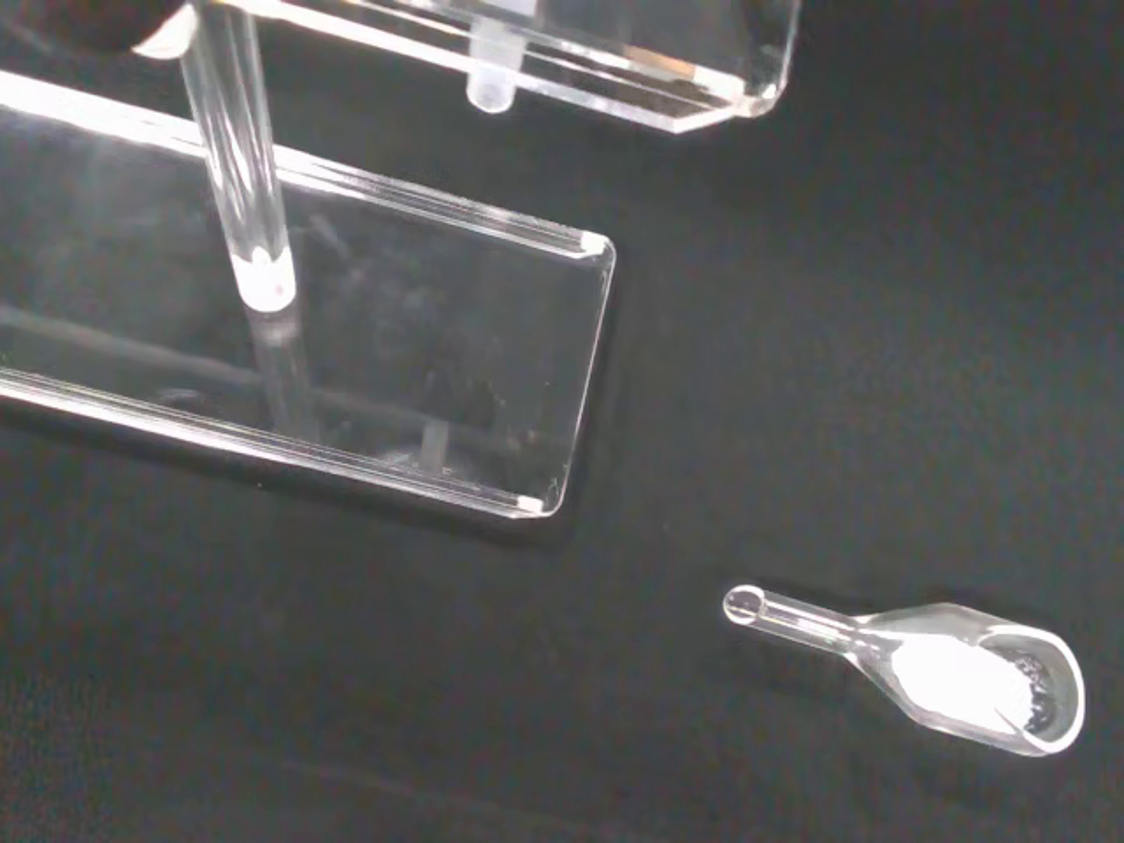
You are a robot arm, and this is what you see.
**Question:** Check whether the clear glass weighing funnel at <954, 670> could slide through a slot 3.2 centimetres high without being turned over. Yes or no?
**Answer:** yes

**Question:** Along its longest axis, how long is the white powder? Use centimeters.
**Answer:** about 4.4 centimetres

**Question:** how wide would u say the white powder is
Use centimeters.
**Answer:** about 2.2 centimetres

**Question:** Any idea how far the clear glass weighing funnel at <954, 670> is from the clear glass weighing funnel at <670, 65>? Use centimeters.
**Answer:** about 22.8 centimetres

